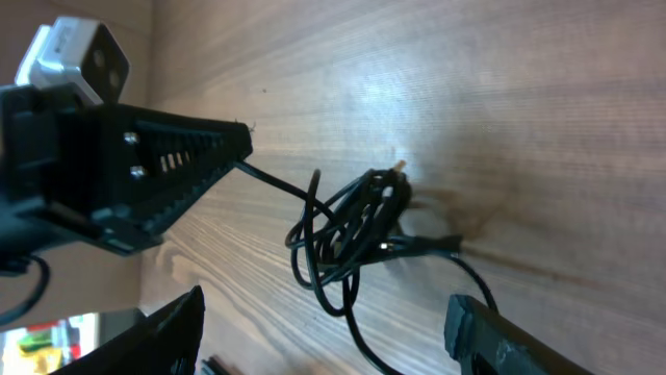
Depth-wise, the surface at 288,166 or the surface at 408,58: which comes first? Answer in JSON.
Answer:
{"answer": "surface at 408,58"}
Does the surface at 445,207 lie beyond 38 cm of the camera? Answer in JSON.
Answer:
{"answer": false}
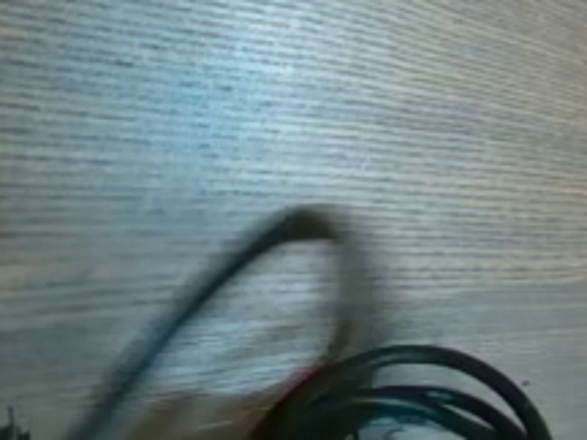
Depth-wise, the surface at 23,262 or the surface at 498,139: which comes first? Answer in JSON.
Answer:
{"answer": "surface at 23,262"}
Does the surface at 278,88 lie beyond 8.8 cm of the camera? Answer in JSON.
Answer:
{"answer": true}
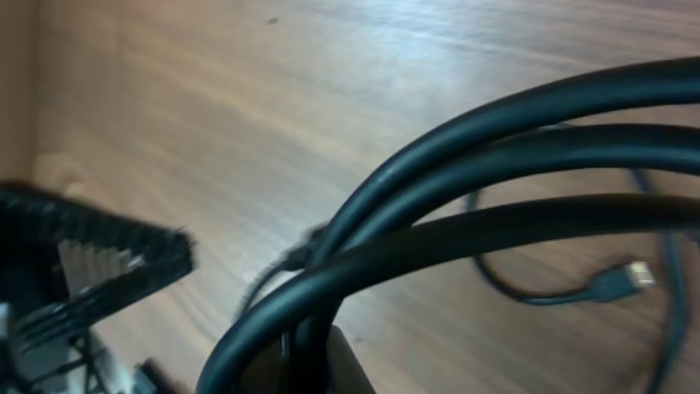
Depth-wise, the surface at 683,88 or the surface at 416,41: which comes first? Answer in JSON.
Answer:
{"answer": "surface at 683,88"}
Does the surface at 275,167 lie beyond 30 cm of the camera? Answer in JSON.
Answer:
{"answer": true}
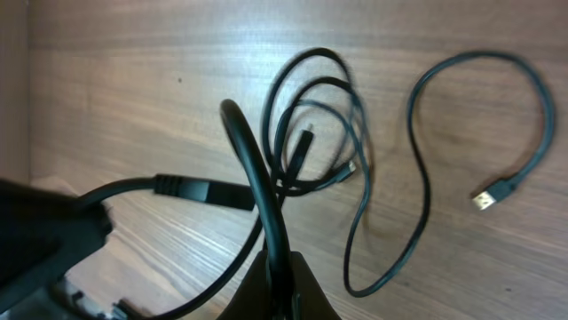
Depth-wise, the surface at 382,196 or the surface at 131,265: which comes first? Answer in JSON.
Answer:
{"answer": "surface at 382,196"}
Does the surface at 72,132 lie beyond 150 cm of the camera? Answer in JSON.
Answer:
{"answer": false}
